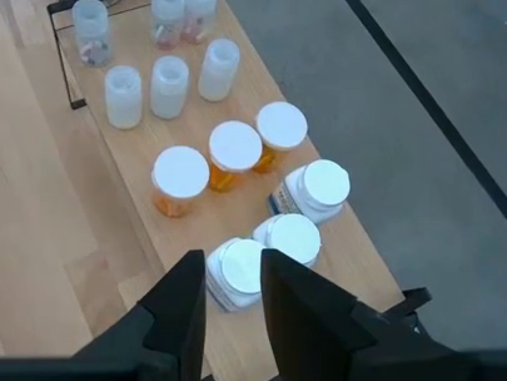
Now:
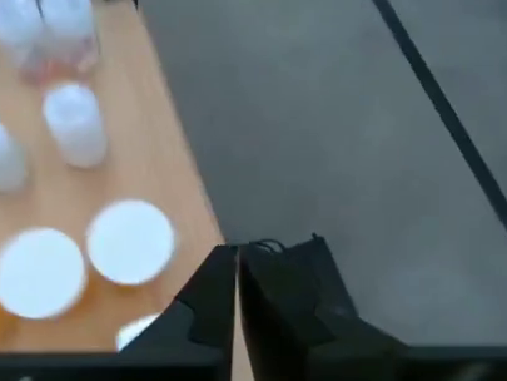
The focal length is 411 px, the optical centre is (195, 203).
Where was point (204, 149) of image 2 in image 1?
hidden
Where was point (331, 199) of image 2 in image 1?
hidden
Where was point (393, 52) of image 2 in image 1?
[359, 31]
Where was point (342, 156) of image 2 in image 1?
[328, 125]
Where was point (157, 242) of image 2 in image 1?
[297, 123]
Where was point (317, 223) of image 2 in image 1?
hidden
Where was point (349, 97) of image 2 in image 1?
[327, 73]
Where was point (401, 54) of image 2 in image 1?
[366, 32]
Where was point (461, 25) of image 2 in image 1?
[414, 3]
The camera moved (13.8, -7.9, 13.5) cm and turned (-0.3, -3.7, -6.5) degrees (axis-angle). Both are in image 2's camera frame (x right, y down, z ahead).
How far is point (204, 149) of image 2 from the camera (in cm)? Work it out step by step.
Match in image 1: hidden, so can't triangulate
Estimated depth ≈ 135.5 cm
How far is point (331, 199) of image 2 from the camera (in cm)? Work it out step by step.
Match in image 1: hidden, so can't triangulate
Estimated depth ≈ 133.7 cm
